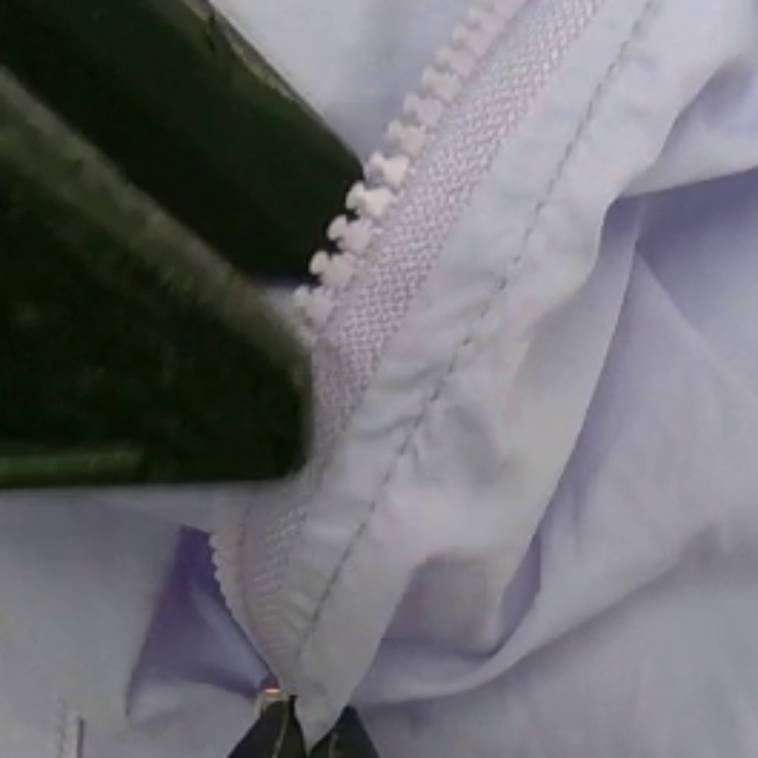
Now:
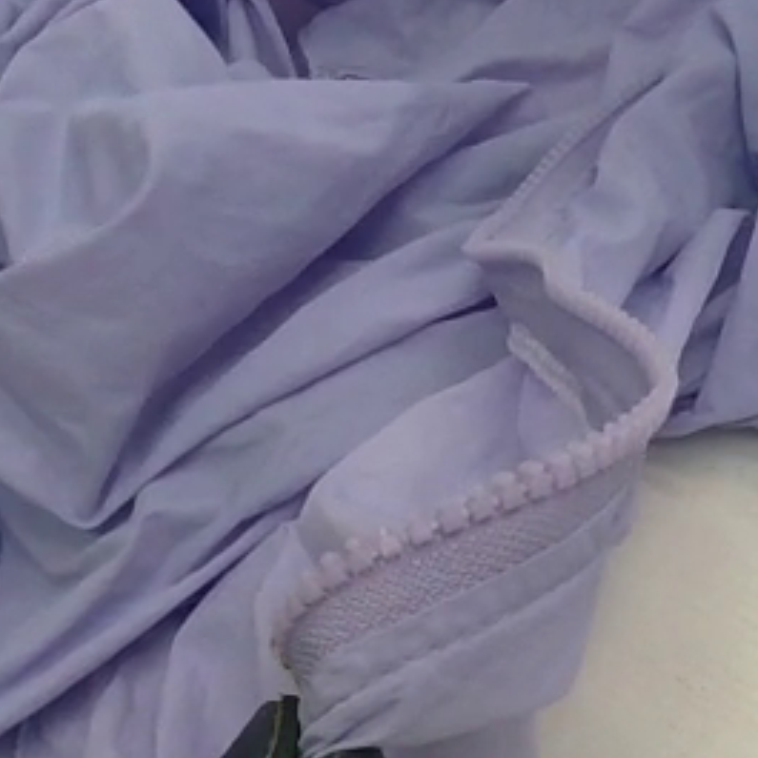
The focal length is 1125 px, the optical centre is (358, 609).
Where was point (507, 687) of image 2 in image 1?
moved
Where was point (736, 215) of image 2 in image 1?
out of view
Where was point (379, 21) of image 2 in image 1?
out of view
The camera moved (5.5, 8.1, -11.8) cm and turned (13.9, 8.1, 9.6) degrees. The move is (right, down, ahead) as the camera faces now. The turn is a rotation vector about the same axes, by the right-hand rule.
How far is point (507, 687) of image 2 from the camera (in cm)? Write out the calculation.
Match in image 1: it moved, so can't triangulate
Estimated depth ≈ 14.3 cm
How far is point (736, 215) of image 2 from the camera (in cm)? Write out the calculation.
Match in image 1: out of view, so can't triangulate
Estimated depth ≈ 27.3 cm
